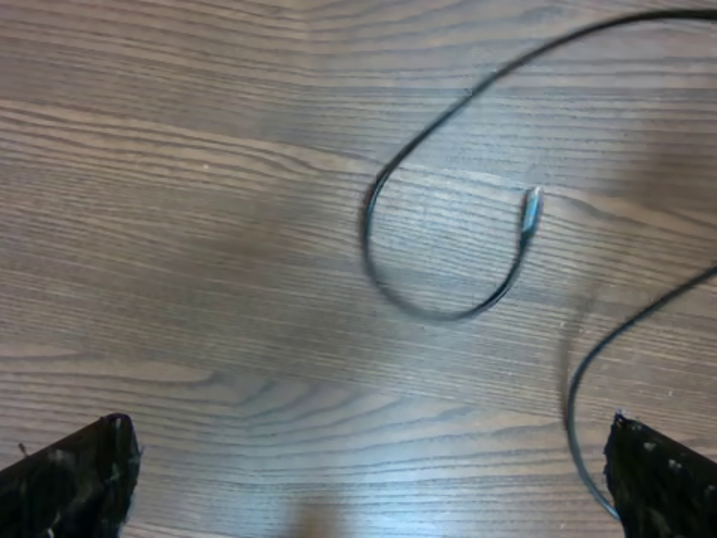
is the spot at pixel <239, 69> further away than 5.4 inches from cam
yes

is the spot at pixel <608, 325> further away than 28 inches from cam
no

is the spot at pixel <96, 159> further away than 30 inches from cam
no

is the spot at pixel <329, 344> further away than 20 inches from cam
no

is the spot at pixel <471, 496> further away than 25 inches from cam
no

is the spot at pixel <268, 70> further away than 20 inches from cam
no

